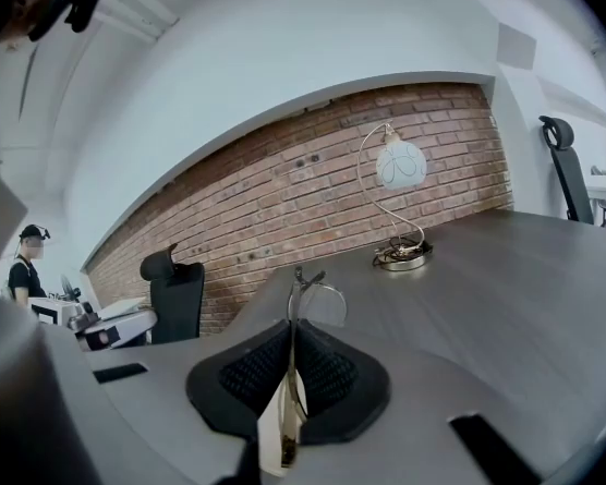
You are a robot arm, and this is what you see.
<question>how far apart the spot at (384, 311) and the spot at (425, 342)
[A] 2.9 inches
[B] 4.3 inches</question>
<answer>B</answer>
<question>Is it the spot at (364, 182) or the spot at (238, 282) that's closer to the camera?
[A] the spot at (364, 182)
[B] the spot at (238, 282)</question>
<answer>A</answer>
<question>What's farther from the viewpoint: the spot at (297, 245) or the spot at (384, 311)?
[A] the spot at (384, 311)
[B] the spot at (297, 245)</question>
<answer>B</answer>
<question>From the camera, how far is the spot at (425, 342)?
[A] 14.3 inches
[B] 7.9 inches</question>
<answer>B</answer>
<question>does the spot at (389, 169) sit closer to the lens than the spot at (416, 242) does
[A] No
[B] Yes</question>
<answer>B</answer>
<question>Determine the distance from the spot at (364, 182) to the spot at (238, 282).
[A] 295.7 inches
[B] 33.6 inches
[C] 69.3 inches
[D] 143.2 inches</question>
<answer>B</answer>
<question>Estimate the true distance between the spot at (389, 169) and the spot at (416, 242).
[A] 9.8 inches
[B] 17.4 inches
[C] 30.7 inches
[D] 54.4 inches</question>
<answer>A</answer>
